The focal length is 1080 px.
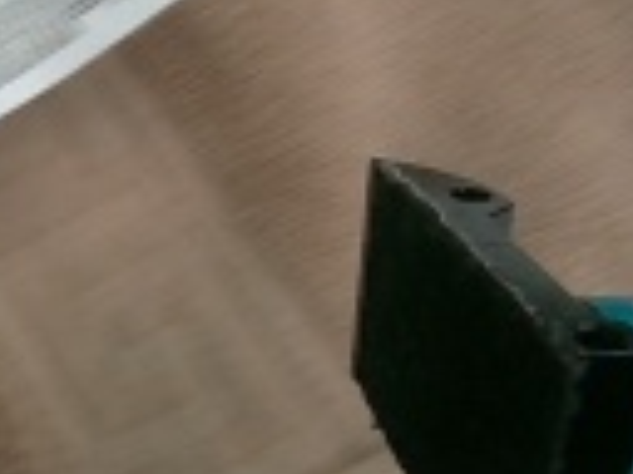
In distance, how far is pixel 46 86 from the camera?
0.566 feet

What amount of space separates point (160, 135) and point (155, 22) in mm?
25

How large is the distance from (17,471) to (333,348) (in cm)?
5.2

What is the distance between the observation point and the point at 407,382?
0.352ft

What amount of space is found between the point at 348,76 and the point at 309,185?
0.024 meters

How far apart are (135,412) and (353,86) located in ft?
0.232

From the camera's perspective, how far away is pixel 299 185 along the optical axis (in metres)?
0.183

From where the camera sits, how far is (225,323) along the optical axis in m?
0.170

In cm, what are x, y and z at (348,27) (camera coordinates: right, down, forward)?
(0.5, -3.8, 20.1)

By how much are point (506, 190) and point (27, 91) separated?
3.15 inches

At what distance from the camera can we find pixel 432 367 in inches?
3.95

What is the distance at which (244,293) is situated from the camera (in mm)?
173

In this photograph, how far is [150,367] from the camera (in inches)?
6.46

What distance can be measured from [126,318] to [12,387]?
21 millimetres

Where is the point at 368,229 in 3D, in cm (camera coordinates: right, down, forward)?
(0.5, -0.1, 12.7)

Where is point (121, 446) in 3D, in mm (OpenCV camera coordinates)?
(-29, 31, 157)

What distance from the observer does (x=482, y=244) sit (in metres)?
0.096

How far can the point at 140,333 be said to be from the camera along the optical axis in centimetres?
16.7
